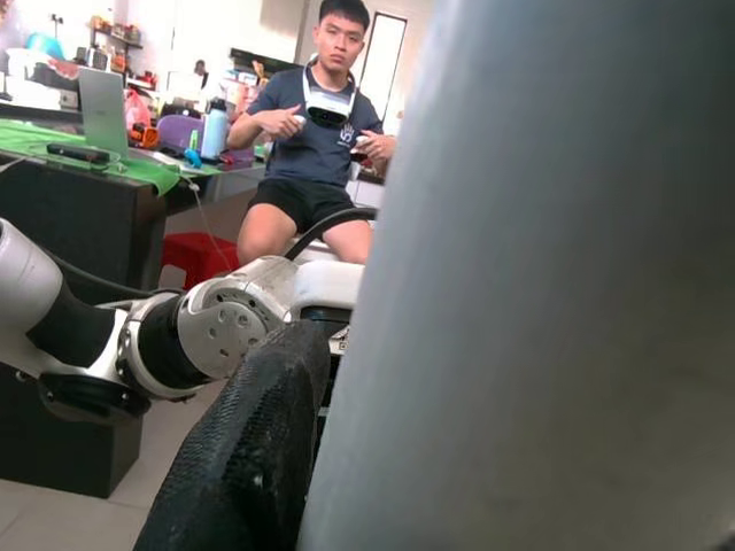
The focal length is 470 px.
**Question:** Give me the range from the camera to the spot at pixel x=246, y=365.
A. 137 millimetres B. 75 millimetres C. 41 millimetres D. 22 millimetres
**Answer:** B

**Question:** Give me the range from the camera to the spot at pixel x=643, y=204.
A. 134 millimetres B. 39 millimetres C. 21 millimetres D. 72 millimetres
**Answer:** B

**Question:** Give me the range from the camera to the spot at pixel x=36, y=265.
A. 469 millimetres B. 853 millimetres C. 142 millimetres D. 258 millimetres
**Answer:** D

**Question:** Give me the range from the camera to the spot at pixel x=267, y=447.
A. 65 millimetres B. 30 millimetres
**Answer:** A

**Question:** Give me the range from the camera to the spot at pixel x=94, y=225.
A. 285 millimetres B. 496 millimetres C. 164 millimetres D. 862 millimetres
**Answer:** D

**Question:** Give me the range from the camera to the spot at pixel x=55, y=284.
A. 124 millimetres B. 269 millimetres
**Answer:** B

